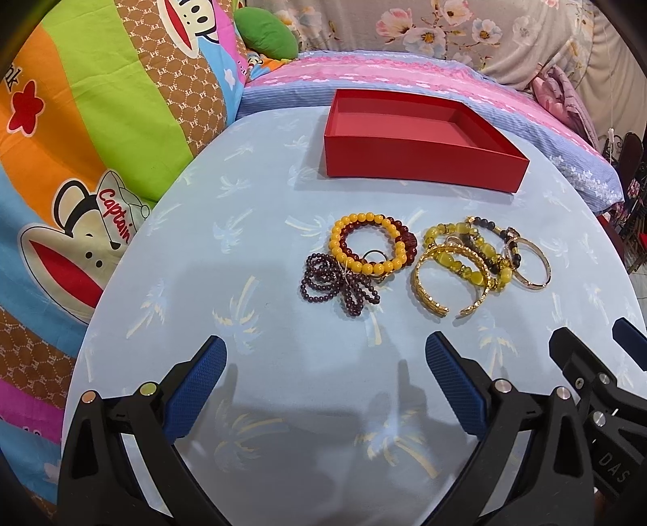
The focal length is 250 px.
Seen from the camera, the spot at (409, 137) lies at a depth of 0.32 m.
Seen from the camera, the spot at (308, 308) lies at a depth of 0.17 m.
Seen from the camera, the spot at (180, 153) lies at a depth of 0.31 m.
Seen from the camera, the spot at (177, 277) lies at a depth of 0.19 m.
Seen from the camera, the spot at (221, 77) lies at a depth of 0.36 m.
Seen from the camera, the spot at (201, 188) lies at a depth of 0.27 m.
